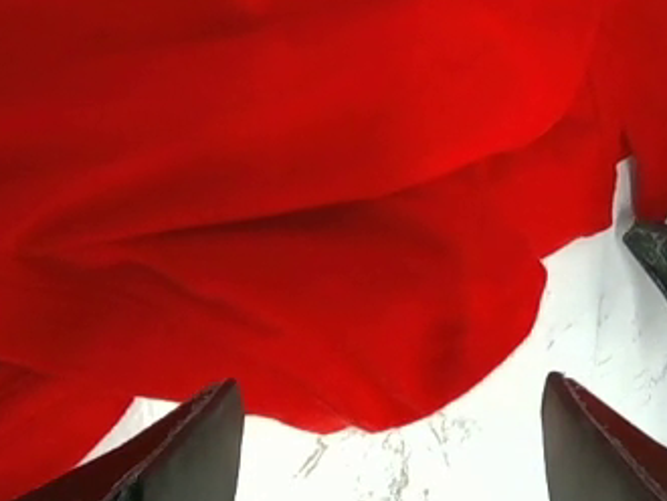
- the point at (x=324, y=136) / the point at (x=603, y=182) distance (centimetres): 14.6
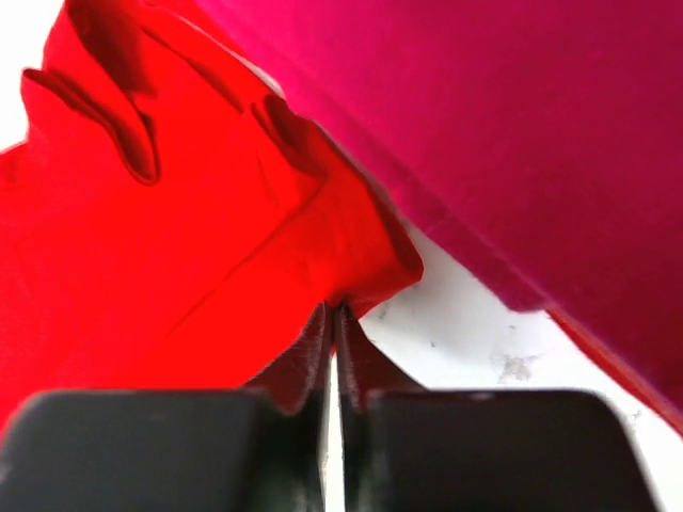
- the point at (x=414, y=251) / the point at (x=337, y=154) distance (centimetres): 4.5
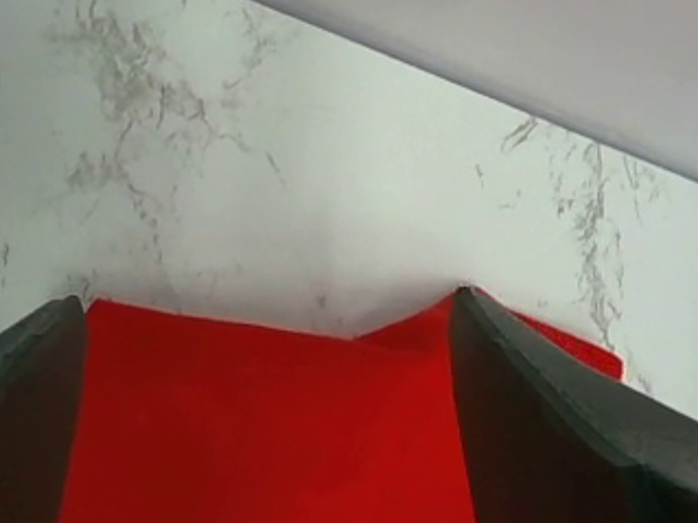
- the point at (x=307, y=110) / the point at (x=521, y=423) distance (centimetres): 13.3
